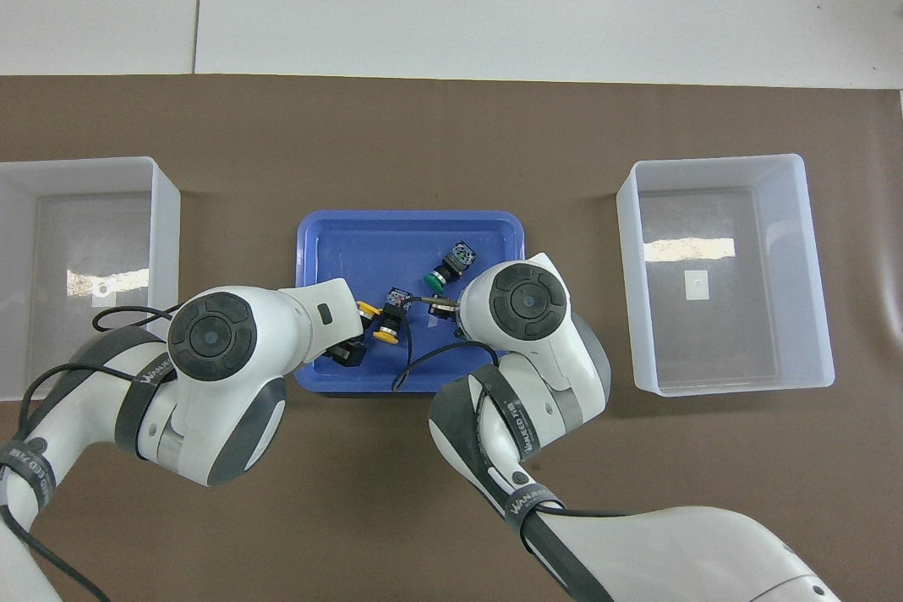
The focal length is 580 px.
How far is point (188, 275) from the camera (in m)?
0.879
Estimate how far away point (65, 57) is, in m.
0.937
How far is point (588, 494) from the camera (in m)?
0.849
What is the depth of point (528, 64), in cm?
93.7
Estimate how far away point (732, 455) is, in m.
0.853
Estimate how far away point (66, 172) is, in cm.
84.6
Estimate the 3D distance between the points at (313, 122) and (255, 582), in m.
0.694
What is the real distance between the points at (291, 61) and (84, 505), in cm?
73.6
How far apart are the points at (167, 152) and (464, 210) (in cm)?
47.1
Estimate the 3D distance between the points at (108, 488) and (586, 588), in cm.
70.4
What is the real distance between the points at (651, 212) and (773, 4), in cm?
42.5
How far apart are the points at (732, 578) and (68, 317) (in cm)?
90.2
